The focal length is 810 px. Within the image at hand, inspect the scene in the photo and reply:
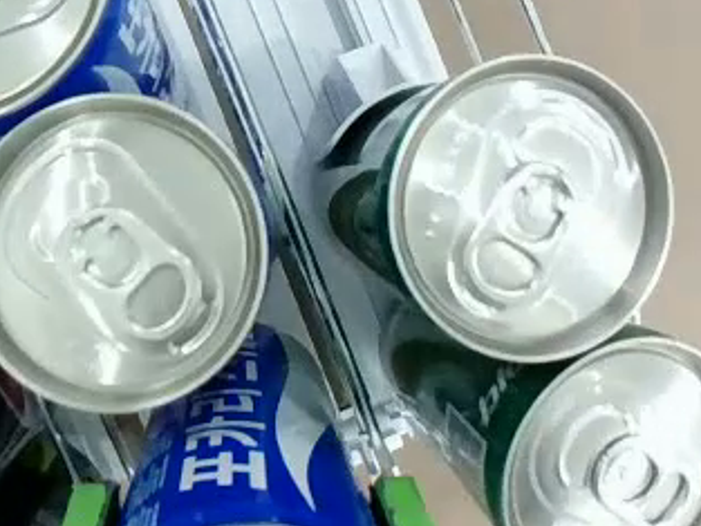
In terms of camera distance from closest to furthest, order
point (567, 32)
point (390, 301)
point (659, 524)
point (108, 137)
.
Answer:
point (108, 137)
point (659, 524)
point (390, 301)
point (567, 32)

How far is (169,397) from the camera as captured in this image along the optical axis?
0.13 meters

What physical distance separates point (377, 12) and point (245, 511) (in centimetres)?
19.4

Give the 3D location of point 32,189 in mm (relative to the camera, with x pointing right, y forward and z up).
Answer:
(-51, 123, 12)

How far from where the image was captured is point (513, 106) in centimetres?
13.5

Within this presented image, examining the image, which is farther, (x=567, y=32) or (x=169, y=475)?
(x=567, y=32)

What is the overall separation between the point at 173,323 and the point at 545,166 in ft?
0.22

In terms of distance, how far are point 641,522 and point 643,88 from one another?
188 mm

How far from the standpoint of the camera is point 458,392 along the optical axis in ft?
0.56

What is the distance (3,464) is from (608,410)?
132 millimetres

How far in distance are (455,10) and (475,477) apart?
0.17 metres

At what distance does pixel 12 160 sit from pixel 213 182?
0.110 ft

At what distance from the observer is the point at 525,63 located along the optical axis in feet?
0.44

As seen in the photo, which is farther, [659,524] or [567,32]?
[567,32]

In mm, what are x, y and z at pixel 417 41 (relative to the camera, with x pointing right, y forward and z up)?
(24, 266, 75)

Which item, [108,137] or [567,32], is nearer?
[108,137]

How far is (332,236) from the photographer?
0.872 feet

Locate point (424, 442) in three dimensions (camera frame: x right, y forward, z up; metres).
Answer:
(0.027, 0.283, -0.064)

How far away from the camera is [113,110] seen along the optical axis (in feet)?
0.41

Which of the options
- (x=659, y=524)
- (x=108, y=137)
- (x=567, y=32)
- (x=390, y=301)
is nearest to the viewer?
(x=108, y=137)

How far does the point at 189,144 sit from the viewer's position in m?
0.13

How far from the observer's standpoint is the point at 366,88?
22.6 centimetres

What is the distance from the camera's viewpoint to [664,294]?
0.965ft
